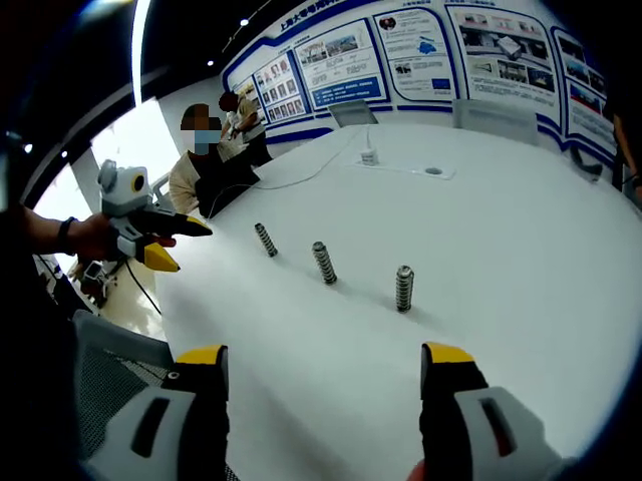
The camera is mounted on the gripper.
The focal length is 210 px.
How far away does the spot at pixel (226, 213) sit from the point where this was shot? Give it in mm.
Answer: 530
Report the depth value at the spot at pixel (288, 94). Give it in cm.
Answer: 252.1
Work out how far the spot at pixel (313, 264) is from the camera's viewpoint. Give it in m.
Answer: 0.290
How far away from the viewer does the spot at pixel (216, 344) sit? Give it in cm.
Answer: 22.1
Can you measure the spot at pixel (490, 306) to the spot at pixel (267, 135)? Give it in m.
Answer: 4.193
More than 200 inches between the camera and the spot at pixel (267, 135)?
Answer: No
